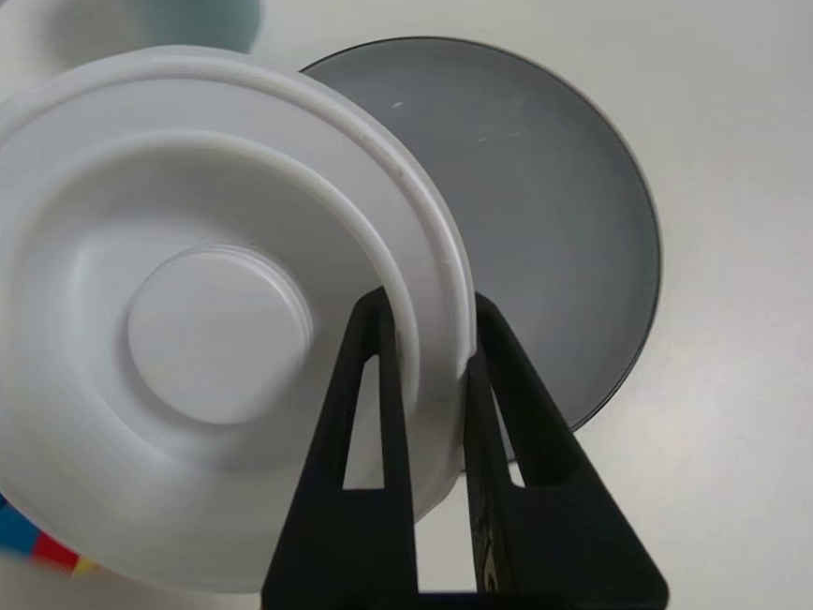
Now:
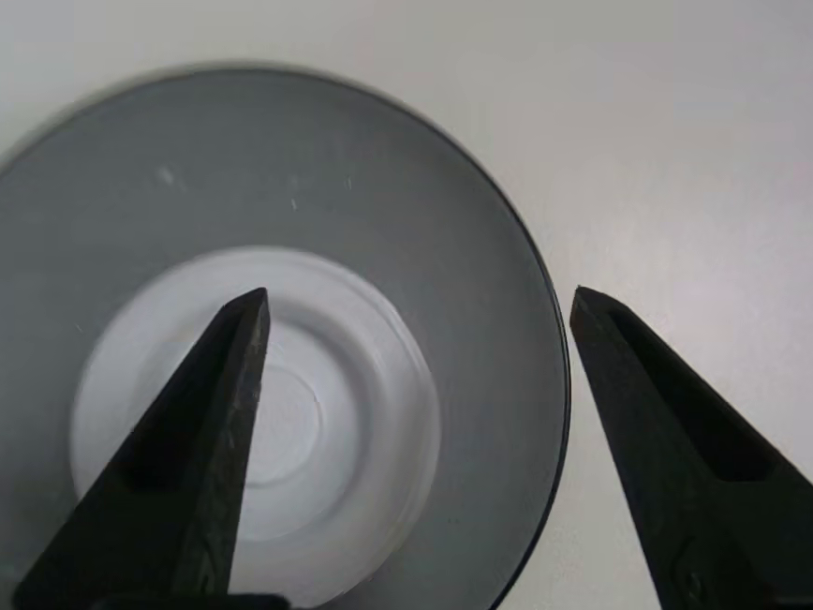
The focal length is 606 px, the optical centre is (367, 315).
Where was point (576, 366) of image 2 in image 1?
[663, 291]
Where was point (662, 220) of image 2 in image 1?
[738, 206]
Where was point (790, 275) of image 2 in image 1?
out of view
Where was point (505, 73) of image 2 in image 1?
[639, 89]
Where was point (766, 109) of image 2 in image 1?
out of view
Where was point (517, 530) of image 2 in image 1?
[611, 384]
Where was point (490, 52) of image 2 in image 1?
[630, 73]
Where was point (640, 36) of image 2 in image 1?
[737, 82]
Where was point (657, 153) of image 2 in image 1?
[740, 161]
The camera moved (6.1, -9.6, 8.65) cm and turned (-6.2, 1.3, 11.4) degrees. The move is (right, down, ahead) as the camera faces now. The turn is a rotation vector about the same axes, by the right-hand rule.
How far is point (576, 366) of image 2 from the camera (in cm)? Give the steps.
Match in image 1: (663, 291)
Lens distortion: small
Corrected for the turn = (663, 291) rotated by (6.2, -1.3, -11.4) degrees = (634, 169)
Disparity in y = 169 - 366 = -197 px
Pixels from centre = 169 - 315 = -146 px
Depth = (focal length × move down - pixels from centre × move ahead) / disparity = (606 × (-9.6) - (-146) × 8.65) / (-197) = (-5817.6 - (-1262.9)) / (-197) = -4554.7 / (-197) = 23.1 cm
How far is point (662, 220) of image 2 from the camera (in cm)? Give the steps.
Match in image 1: (738, 206)
Lens distortion: small
Corrected for the turn = (738, 206) rotated by (6.2, -1.3, -11.4) degrees = (695, 67)
Disparity in y = 67 - 220 = -153 px
Pixels from centre = 67 - 315 = -248 px
Depth = (focal length × move down - pixels from centre × move ahead) / disparity = (606 × (-9.6) - (-248) × 8.65) / (-153) = (-5817.6 - (-2145.2)) / (-153) = -3672.4 / (-153) = 24.0 cm
